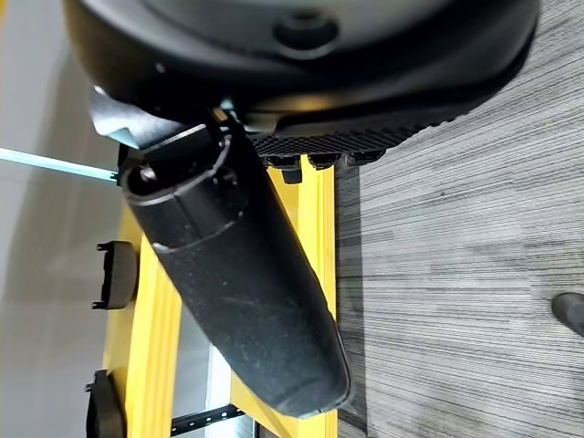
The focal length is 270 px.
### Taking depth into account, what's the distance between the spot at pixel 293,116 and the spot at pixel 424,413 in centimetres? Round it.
84 cm

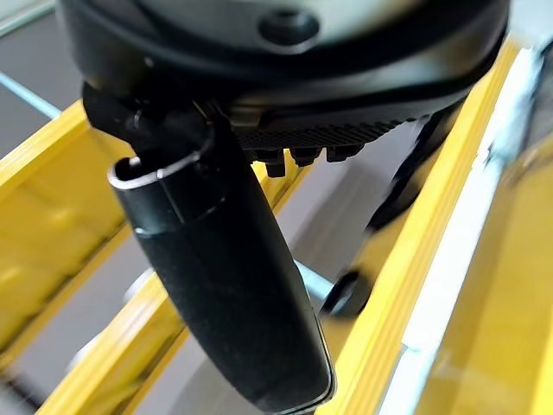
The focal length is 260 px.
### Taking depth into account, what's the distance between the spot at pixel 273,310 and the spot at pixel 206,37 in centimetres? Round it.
6 cm

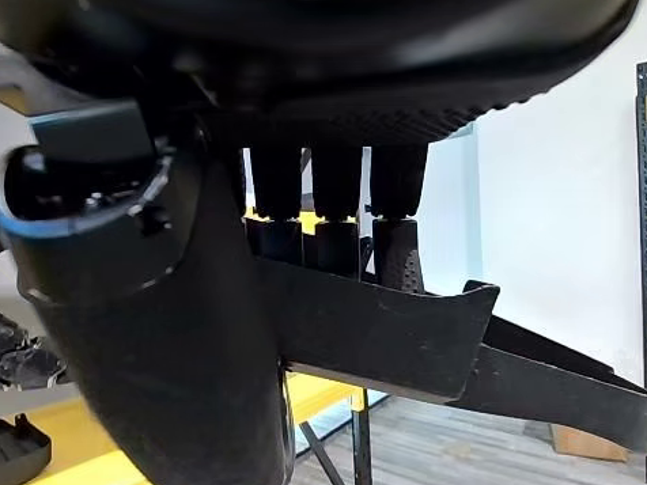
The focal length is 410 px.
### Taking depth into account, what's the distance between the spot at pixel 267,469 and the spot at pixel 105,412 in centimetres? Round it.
3 cm

